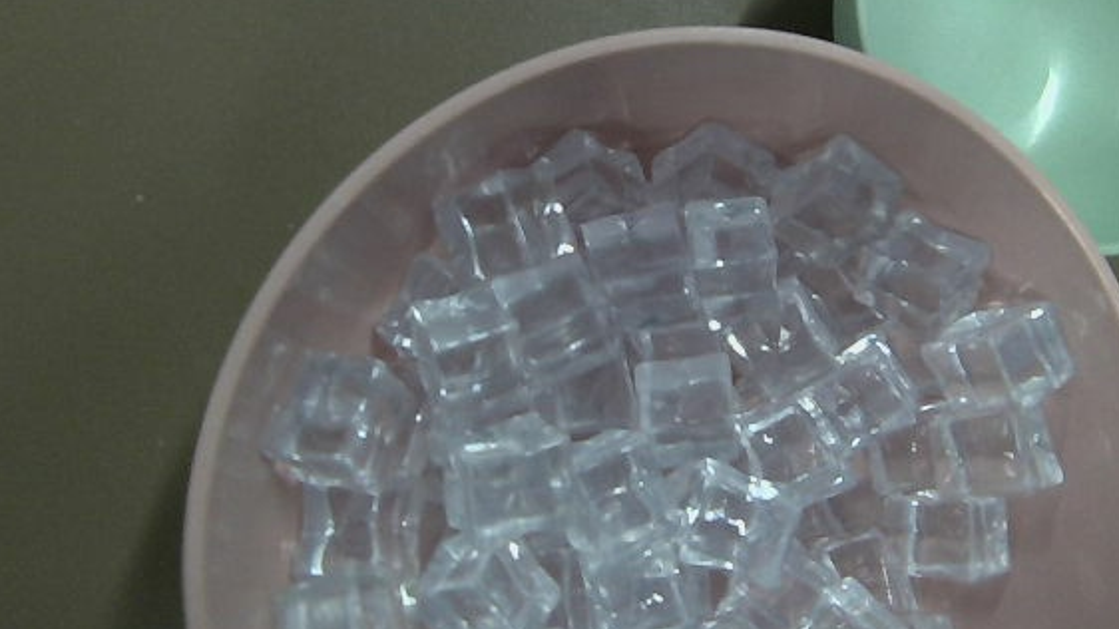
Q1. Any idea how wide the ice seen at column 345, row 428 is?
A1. 3.1 centimeters.

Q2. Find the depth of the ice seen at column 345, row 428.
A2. 19.6 centimeters.

